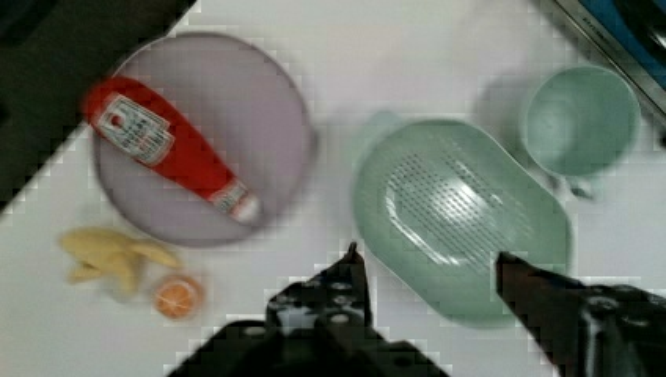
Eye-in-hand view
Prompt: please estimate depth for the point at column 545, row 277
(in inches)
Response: 5.9 in.

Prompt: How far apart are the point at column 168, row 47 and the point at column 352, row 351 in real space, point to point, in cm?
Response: 54.5 cm.

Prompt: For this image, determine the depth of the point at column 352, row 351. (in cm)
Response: 9.1 cm.

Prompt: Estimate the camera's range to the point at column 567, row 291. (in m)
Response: 0.133 m.

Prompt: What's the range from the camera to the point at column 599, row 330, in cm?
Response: 11.8 cm.

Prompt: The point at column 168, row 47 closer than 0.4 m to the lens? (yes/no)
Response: No.

